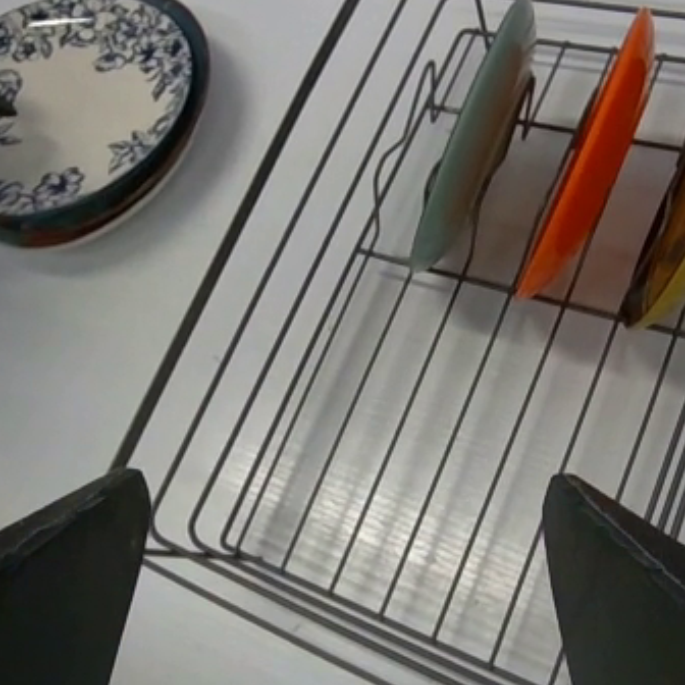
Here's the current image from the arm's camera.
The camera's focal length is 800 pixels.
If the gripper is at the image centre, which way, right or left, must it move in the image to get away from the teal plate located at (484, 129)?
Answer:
left
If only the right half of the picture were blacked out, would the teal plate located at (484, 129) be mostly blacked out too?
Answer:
yes
